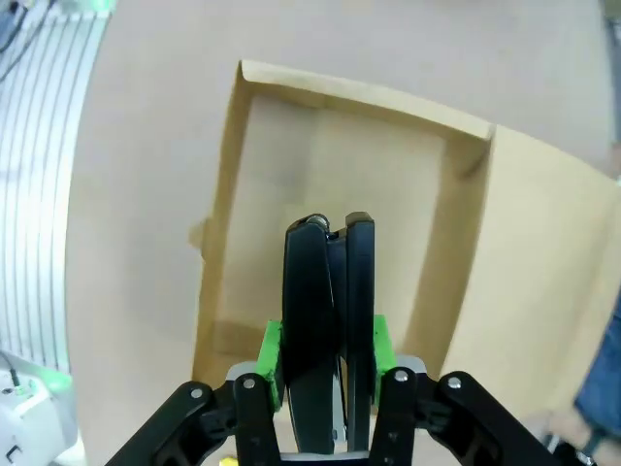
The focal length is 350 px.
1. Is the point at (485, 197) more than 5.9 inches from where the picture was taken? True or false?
True.
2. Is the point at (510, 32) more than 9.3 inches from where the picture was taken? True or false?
True.
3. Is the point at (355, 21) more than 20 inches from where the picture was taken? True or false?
False.
